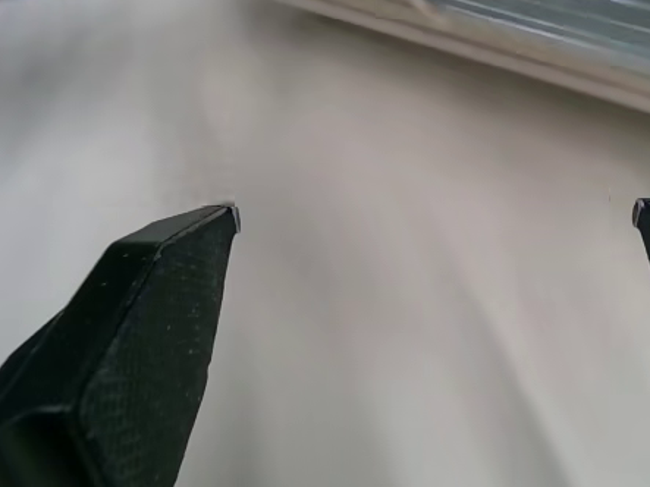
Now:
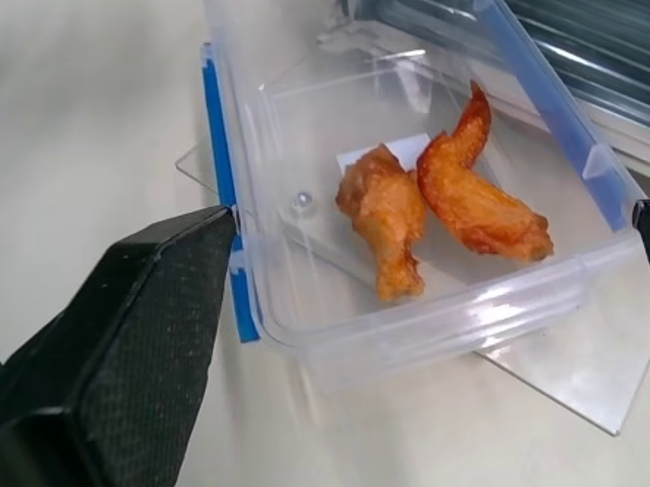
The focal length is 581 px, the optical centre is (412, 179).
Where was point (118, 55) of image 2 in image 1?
[30, 101]
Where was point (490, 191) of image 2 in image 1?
moved
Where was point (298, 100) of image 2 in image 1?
[225, 120]
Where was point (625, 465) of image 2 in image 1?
out of view
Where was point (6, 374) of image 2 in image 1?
on the gripper
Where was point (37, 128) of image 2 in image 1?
out of view
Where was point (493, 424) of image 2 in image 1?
out of view
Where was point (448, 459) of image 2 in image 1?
out of view
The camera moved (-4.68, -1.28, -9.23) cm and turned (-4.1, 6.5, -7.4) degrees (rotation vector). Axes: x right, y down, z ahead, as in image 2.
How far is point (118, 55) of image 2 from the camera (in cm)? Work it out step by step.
In image 1: (30, 101)
Lens distortion: small
Corrected for the turn = (30, 101) rotated by (4.1, -6.5, 7.4) degrees = (-62, -9)
Shift in x = -62 - 118 = -180 px
Pixels from centre = -62 - 412 = -474 px
Depth = (focal length * move right - pixels from centre * move ahead) / shift = (581 * (-4.68) - (-474) * (-9.23)) / (-180) = (-2719.08 - 4375.02) / (-180) = -7094.1 / (-180) = 39.4 cm
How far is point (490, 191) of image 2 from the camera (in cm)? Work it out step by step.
In image 1: it moved, so can't triangulate
Estimated depth: about 26.3 cm
